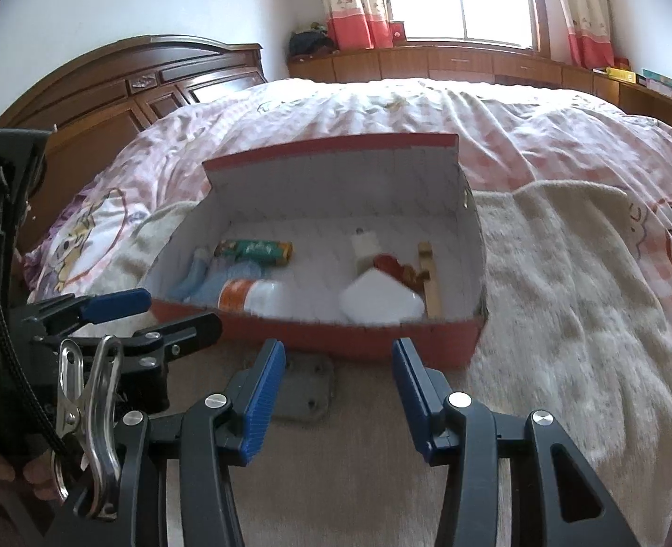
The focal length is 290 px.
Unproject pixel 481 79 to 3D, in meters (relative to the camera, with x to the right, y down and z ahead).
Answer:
(1.111, -1.477, 1.651)

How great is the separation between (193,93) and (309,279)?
1.411 m

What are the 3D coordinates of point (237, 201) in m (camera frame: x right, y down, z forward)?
(-0.118, -0.086, 0.328)

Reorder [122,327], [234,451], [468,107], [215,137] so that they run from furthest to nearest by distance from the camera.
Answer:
[215,137], [468,107], [122,327], [234,451]

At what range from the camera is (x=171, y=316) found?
8.65 inches

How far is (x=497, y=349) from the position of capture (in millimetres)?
169

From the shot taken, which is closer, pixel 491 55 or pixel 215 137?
pixel 215 137

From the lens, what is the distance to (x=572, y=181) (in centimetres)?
23.7

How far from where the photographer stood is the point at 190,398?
18.9 cm

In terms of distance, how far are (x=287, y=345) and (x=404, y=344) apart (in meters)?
0.104

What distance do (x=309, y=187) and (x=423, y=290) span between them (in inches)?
6.41

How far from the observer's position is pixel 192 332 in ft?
0.433

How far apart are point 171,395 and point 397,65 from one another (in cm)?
242.9

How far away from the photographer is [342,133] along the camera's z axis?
0.431 meters

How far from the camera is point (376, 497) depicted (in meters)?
0.124

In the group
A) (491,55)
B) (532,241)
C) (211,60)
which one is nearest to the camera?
(532,241)

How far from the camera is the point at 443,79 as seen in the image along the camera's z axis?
5.782 feet

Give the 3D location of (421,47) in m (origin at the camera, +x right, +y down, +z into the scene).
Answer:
(0.644, -1.721, 1.652)

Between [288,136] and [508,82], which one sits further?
[508,82]

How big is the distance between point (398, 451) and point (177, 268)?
0.265 m

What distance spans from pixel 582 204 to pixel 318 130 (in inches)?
16.16

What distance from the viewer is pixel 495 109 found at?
0.406 metres

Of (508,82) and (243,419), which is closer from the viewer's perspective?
(243,419)
